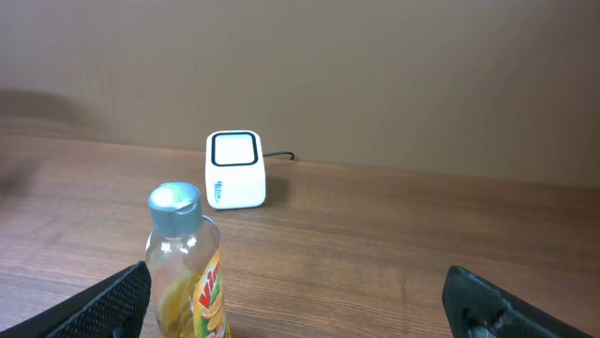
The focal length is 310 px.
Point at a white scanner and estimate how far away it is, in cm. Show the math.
Position in the image: (236, 178)
Edge pixels: (205, 169), (264, 169)
Span in pixels = 264 - 205 = 59 px
True span ≈ 8.8 cm
Distance = focal length × true span / span in pixels = 310 × 8.8 / 59 = 46.2 cm
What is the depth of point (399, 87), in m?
0.551
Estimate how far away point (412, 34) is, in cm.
51.0
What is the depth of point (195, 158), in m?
0.643
